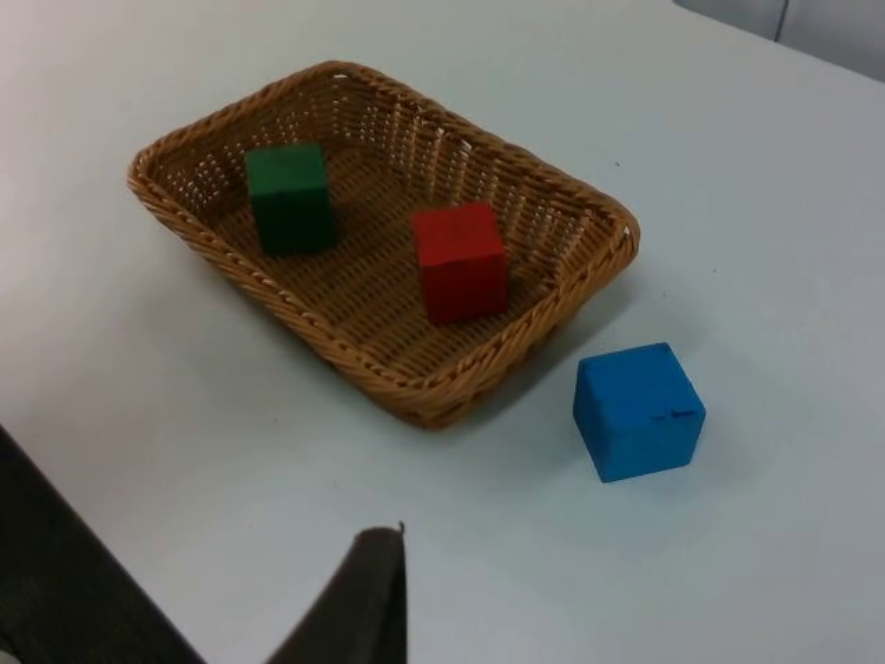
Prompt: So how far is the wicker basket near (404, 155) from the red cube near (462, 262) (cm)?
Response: Approx. 15.7 cm.

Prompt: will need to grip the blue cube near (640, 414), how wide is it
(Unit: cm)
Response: Approx. 6.8 cm.

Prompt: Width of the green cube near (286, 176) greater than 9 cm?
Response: Nope.

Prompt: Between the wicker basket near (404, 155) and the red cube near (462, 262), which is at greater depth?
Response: The wicker basket.

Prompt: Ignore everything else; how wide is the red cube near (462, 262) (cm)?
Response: Approx. 4.8 cm.

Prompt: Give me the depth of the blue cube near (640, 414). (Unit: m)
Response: Approx. 0.415 m.

